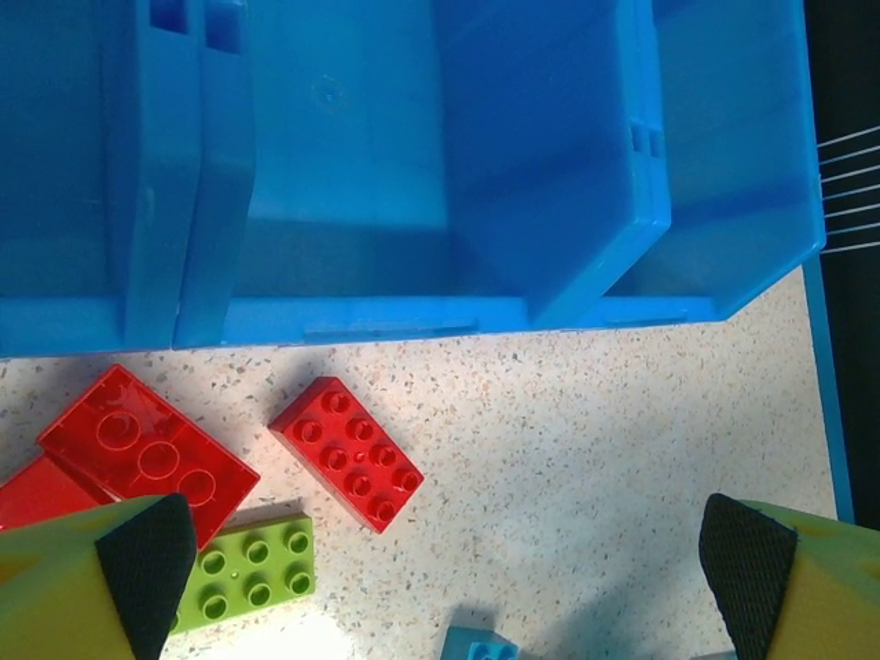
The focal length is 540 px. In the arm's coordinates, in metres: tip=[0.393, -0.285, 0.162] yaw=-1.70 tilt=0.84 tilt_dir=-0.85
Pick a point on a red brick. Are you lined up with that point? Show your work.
Red brick: at (348, 454)
Where the gripper would land if it went straight down: (245, 456)
Offset right in the image ≈ 0.043 m
Offset up in the image ≈ -0.003 m
Image right, in the arm's axes = (cos(yaw), sin(yaw)) = (cos(-1.70), sin(-1.70)) = (-0.129, -0.992)
Image up, in the arm's axes = (-sin(yaw), cos(yaw)) = (0.992, -0.129)
Move = offset right × image right + offset up × image up = 0.043 × (-0.129, -0.992) + (-0.003) × (0.992, -0.129) = (-0.009, -0.042) m
Target = tip + move = (0.393, -0.285) + (-0.009, -0.042) = (0.384, -0.327) m
Distance to move = √((-0.009)² + (-0.042)²) = 0.043 m
Lined up (within 0.02 m)? 0.043 ≥ 0.02, so no
